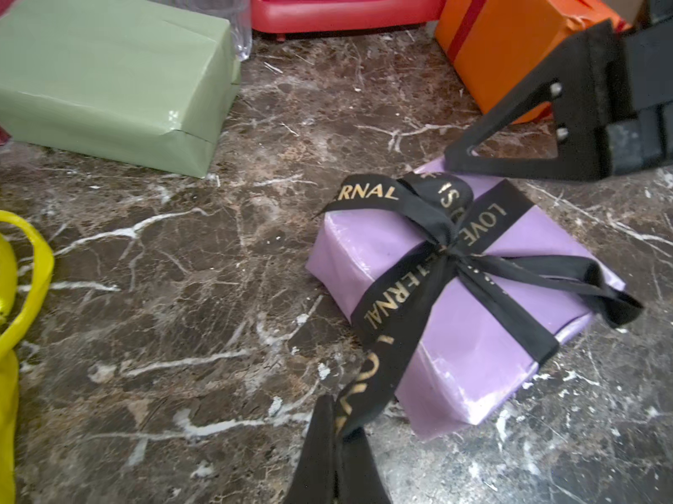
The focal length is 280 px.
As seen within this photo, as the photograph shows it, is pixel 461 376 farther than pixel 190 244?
No

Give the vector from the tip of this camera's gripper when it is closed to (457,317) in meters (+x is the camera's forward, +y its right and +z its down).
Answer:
(0.048, 0.062, -0.019)

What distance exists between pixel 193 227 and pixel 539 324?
0.250 m

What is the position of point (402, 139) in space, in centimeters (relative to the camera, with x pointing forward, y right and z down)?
(31.4, 7.2, -11.7)

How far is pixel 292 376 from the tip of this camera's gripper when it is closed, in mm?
117

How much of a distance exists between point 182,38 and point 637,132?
0.309 meters

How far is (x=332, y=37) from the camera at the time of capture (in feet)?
1.232

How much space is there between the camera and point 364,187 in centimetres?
17.1

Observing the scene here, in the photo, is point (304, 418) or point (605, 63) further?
point (304, 418)

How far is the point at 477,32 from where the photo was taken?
1.084ft

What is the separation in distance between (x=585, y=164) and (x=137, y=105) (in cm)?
28.5

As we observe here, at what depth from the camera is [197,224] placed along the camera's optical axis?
242mm

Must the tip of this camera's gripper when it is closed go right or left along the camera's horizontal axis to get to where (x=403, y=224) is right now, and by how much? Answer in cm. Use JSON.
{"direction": "right", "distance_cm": 4.1}

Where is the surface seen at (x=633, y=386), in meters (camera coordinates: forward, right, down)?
(0.232, 0.241, 0.102)

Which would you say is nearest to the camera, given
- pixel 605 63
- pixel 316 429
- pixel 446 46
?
pixel 316 429

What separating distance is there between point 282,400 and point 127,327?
12.2 cm

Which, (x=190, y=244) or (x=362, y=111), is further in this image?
(x=362, y=111)

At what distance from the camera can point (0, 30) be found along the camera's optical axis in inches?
8.54

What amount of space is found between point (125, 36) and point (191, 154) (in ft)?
0.351

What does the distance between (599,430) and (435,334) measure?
189mm

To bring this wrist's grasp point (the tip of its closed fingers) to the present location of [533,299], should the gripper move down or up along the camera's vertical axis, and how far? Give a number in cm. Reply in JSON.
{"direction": "up", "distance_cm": 2.7}

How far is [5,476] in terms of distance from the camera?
157 mm

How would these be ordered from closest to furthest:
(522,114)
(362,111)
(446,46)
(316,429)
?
(316,429), (522,114), (362,111), (446,46)

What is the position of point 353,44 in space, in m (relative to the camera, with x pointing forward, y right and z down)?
(0.374, 0.021, -0.258)

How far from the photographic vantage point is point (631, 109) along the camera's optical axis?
0.389 feet

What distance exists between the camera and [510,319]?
0.143 meters

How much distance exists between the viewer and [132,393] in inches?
7.34
